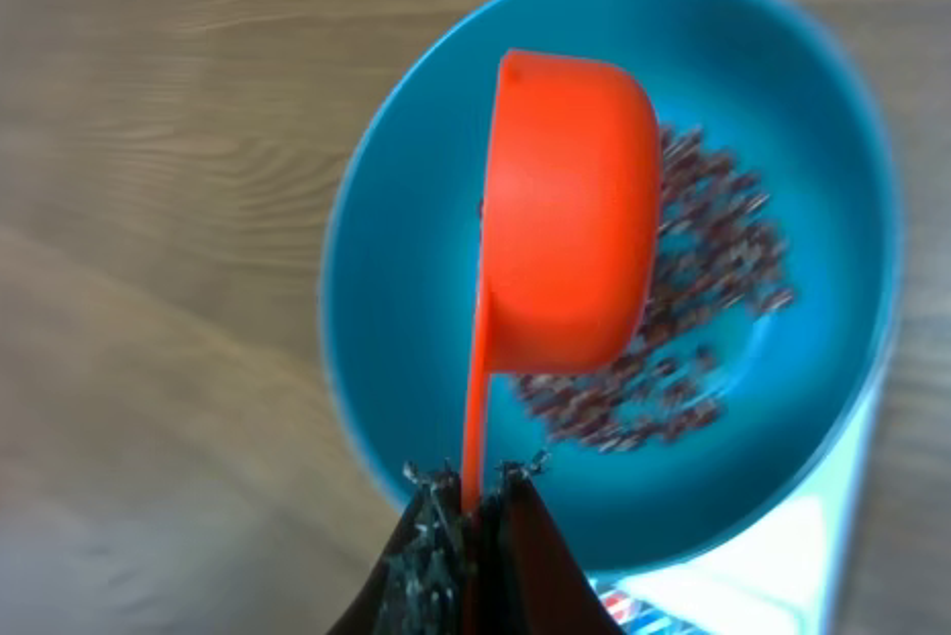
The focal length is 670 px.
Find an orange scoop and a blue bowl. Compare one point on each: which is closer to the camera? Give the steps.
Orange scoop: pixel (570, 194), depth ~ 9.5 cm
Blue bowl: pixel (741, 72), depth ~ 19.3 cm
Comparison: 9.5 < 19.3
Answer: orange scoop
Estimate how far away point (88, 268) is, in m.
0.521
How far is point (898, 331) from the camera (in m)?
0.217
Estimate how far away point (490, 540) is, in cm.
7.4
